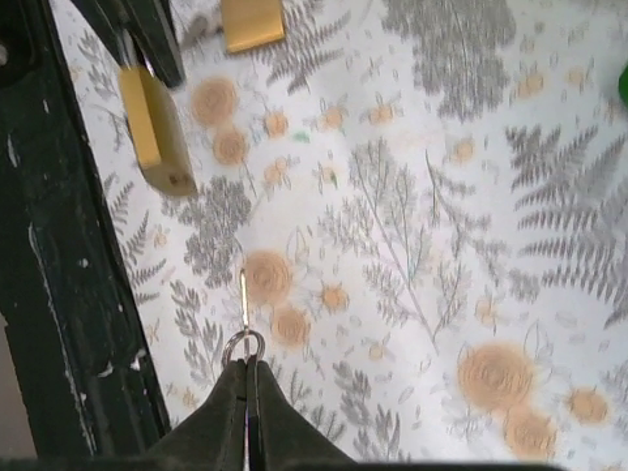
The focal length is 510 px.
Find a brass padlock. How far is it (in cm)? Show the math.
Position in the image: (251, 9)
Opposite edges: (223, 20), (282, 15)
Span in pixels = √((282 - 223)² + (20 - 15)²) = 59 px
Actual span ≈ 4.5 cm
Distance from the camera = focal length × actual span / span in pixels = 510 × 4.5 / 59 = 38.9 cm
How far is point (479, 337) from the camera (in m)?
0.34
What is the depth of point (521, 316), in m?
0.33
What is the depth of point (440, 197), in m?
0.35
